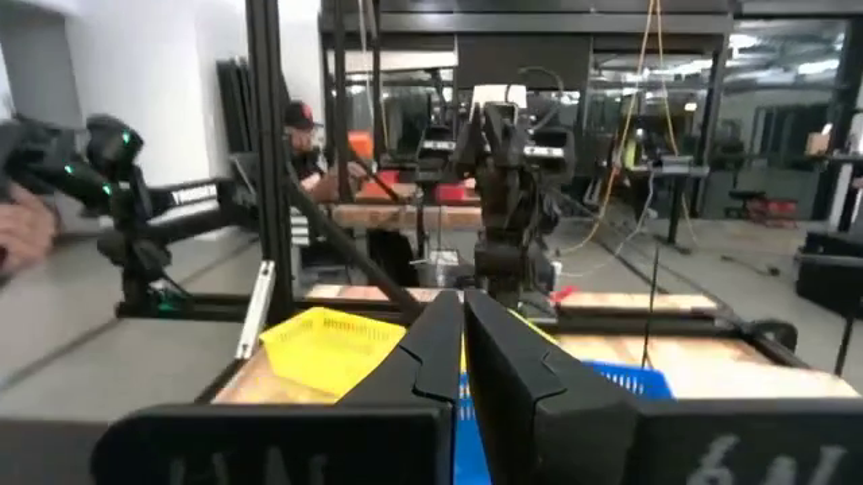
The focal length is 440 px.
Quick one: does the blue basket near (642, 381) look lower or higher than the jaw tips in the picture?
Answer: lower
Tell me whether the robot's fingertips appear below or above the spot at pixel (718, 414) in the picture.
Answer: above
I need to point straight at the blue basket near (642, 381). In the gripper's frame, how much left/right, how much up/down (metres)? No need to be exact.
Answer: right by 0.21, down by 0.24
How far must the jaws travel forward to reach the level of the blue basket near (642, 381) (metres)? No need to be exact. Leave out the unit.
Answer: 0.28
